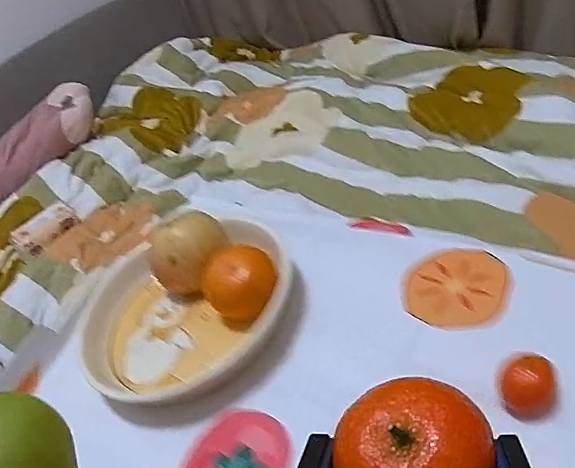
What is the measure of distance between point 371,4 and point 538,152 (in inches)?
31.48

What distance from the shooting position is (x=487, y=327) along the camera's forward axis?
0.309 meters

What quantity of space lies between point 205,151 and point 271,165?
0.215m

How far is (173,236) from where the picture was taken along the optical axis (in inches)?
15.63

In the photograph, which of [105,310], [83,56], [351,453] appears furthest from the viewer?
[83,56]

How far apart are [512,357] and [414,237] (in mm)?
171

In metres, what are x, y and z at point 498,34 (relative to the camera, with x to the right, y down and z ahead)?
(0.510, -0.547, 1.115)

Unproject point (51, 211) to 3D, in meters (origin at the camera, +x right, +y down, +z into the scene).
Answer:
(-0.528, -0.070, 0.994)

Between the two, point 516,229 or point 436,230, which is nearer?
point 516,229

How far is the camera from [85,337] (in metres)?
0.391

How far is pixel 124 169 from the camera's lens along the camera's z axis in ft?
3.603

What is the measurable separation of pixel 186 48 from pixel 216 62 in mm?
107

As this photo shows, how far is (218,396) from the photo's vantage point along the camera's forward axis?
0.337 metres

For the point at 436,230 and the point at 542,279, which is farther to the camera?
the point at 436,230

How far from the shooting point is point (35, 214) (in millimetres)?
1010

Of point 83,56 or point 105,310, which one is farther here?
point 83,56

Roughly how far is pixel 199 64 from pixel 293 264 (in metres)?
1.161

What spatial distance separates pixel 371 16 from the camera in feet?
4.293

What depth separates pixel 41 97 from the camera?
1244mm

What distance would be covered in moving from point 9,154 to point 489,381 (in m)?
1.232

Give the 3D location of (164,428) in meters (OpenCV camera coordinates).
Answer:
(-0.096, 0.135, 0.328)

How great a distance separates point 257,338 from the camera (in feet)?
1.067

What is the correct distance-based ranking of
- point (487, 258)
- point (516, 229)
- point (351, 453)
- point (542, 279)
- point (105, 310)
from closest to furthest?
point (351, 453)
point (542, 279)
point (487, 258)
point (105, 310)
point (516, 229)
